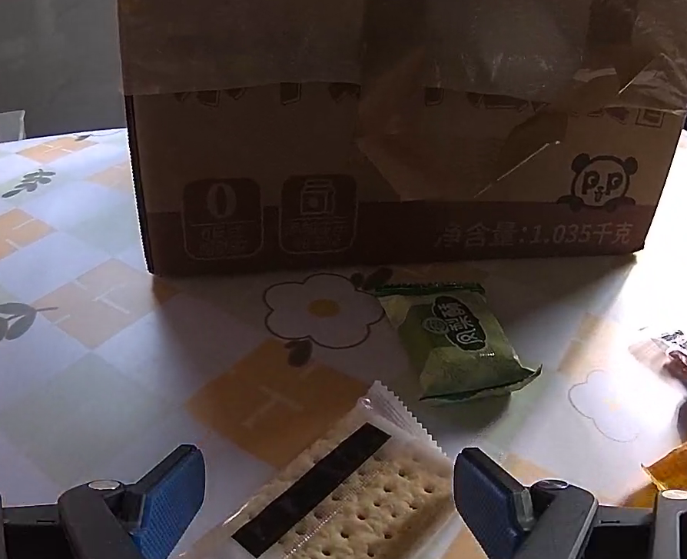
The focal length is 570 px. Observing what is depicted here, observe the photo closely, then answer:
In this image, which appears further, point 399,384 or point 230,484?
point 399,384

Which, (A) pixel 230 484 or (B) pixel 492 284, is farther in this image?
(B) pixel 492 284

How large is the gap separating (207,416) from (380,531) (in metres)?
0.086

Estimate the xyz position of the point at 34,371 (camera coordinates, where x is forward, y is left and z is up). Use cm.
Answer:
(21.6, 13.0, -3.7)

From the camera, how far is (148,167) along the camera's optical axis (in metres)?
0.240

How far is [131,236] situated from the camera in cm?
30.9

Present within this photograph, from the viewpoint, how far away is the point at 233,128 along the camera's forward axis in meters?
0.238

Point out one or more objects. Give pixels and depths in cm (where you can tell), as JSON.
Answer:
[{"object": "green snack packet", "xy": [455, 351], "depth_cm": 21.7}, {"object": "clear-wrapped cracker packet", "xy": [332, 524]}, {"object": "large taped cardboard box", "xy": [401, 55], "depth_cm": 22.9}]

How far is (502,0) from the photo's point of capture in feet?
0.732

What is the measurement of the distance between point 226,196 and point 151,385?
0.298ft

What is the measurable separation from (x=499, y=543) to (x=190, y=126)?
20.0cm

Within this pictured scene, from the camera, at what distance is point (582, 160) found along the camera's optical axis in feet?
0.924

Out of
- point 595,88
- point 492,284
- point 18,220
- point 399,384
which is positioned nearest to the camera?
point 399,384

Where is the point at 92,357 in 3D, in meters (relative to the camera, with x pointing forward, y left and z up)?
(0.226, 0.106, -0.032)

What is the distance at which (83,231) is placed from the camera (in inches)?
12.30

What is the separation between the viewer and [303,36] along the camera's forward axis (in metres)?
0.219

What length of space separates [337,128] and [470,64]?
6.5 cm

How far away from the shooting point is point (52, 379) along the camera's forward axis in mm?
213
